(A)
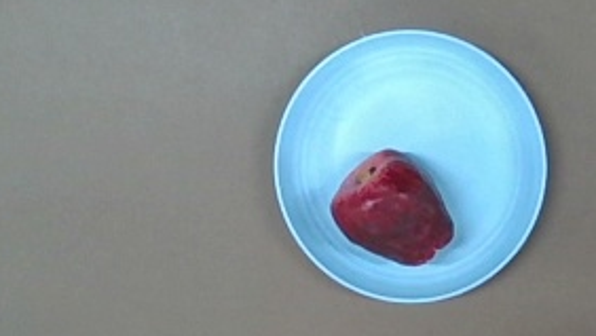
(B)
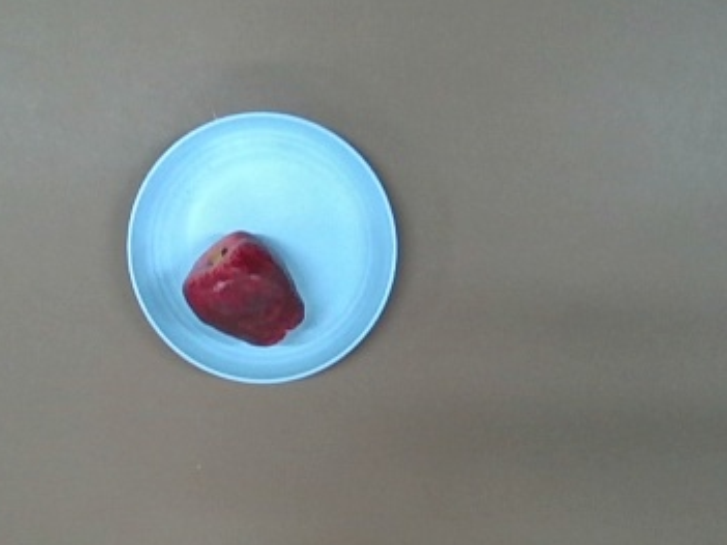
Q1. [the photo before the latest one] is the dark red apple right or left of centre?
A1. right

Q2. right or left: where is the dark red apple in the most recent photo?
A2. left

